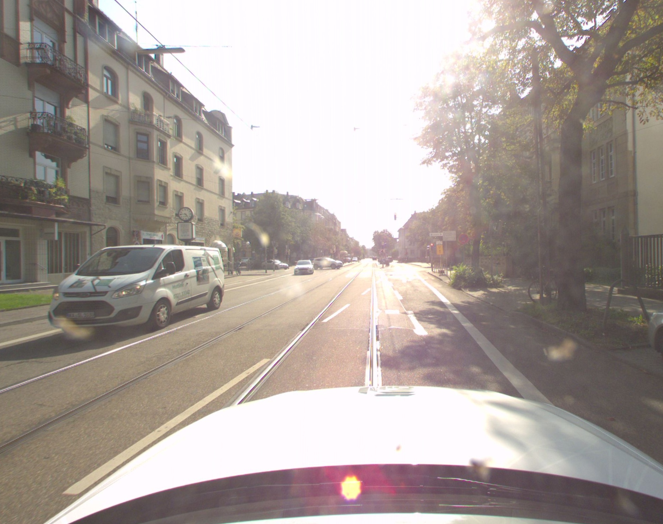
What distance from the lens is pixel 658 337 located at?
4.40 metres

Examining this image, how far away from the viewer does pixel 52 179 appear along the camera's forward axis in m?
20.1

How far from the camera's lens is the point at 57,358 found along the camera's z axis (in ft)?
20.7

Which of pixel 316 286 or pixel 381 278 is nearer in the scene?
pixel 316 286

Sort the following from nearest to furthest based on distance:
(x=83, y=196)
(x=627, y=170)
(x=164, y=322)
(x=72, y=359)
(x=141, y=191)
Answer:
(x=72, y=359) < (x=164, y=322) < (x=627, y=170) < (x=83, y=196) < (x=141, y=191)

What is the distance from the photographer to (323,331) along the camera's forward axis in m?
7.25

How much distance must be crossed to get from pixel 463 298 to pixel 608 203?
48.0ft

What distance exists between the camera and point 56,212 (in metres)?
20.6

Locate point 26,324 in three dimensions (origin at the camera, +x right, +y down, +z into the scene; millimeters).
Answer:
(-8244, 1680, 10872)

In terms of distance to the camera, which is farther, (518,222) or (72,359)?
(518,222)

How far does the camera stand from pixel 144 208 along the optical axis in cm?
2685

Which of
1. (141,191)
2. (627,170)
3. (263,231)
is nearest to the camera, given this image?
(627,170)

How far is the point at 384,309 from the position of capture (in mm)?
9918

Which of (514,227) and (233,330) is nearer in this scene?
(233,330)

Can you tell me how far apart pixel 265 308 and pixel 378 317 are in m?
4.11

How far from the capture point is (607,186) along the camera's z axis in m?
19.1

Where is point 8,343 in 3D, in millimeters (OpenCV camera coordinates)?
(-6377, 1605, 7991)

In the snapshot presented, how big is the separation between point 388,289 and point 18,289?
17293 mm

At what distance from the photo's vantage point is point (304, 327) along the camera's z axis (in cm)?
788

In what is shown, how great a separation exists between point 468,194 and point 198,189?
28.0 metres

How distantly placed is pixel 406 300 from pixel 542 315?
4989 mm

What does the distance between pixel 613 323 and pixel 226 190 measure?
41460 millimetres

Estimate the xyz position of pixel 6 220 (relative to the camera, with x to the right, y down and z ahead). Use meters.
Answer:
(-14.85, -1.92, 18.38)
